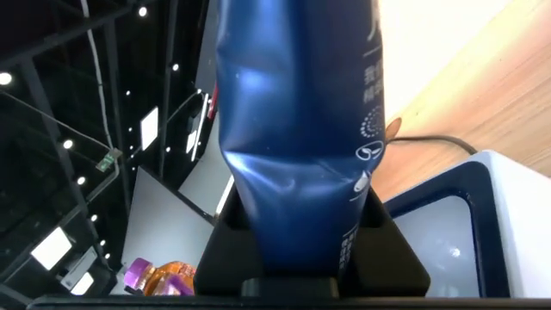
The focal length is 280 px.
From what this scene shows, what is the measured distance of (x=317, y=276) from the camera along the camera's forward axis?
0.218 feet

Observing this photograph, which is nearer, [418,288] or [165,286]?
[418,288]

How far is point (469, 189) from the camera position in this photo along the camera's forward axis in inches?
4.90

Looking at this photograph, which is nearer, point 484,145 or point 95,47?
point 484,145

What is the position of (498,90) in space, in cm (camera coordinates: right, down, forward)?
(19.5, -5.8, 24.5)

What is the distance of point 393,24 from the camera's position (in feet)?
1.134

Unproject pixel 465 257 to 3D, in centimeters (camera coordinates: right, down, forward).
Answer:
(7.7, 4.0, 11.4)

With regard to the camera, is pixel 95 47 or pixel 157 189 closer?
pixel 157 189

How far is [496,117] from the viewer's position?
232mm

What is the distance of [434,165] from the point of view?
0.280 metres

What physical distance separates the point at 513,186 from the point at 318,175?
0.110 meters

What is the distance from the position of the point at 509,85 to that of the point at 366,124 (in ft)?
0.862

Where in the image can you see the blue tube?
(293,147)

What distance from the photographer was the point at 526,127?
0.200m

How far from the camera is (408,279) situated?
0.221 ft

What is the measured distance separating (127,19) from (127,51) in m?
0.367

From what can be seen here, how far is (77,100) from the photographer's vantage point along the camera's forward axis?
3339 millimetres
